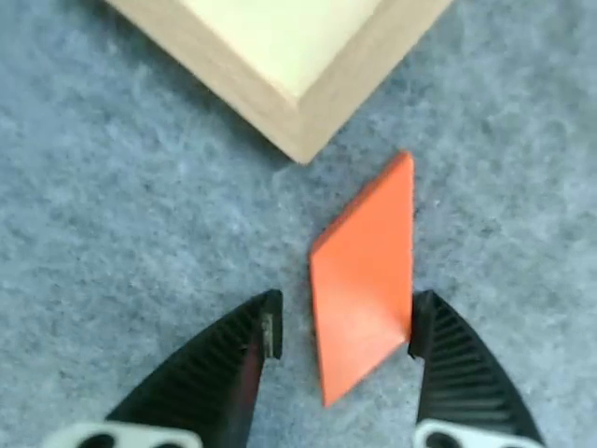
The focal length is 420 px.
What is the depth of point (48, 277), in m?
0.117
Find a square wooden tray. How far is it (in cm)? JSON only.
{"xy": [295, 64], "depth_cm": 9.2}
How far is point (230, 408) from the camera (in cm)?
8.3
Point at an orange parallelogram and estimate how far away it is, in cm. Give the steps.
Pixel: (361, 257)
Edges: (311, 278), (412, 279)
Size in pixels = √((412 - 311)² + (279 - 278)²) = 101 px
Real size ≈ 2.6 cm
Distance = focal length × real size / size in pixels = 420 × 2.6 / 101 = 10.8 cm
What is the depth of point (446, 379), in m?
0.088
